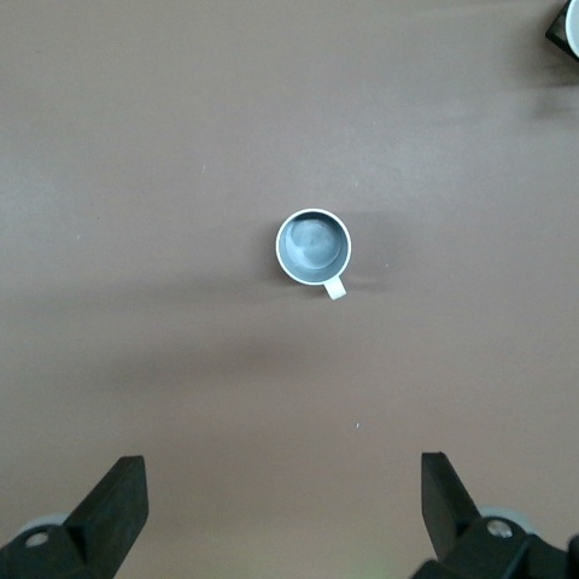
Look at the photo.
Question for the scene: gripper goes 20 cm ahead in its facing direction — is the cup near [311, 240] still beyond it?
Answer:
Yep.
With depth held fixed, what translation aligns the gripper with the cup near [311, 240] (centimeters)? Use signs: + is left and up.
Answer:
[-0.9, 7.4]
